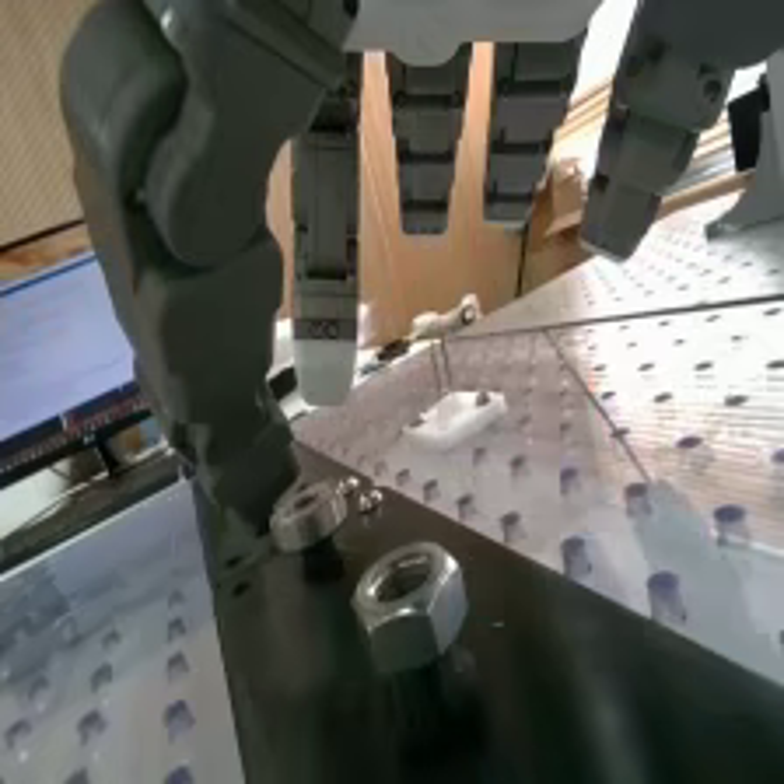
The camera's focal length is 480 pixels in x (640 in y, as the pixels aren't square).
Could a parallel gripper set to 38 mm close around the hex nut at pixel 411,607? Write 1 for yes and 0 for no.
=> 1
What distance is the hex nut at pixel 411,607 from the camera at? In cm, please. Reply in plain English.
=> Relative to the camera, the hex nut at pixel 411,607 sits at a depth of 7.9 cm.
